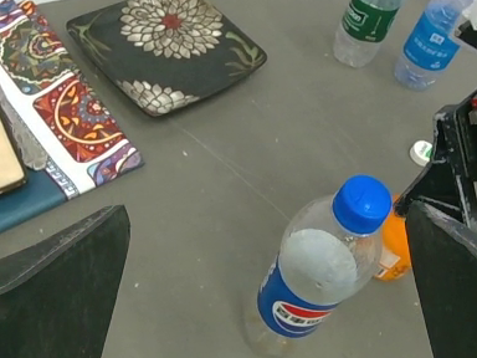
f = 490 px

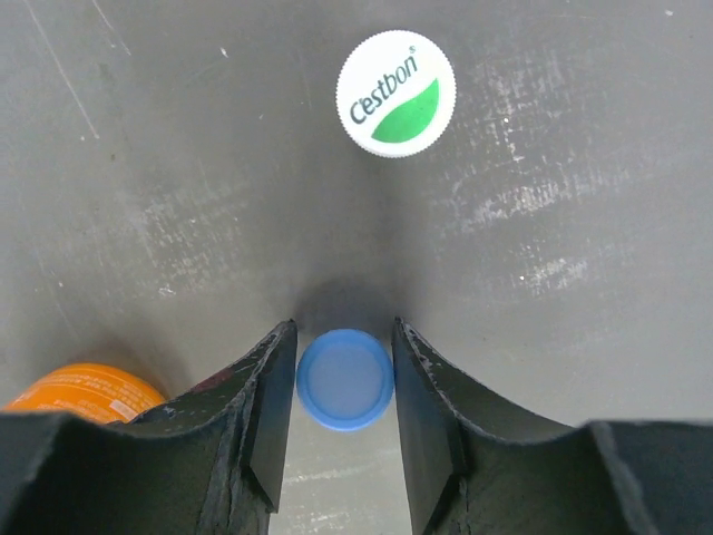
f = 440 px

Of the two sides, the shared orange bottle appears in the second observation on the left.
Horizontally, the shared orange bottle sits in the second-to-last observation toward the right.
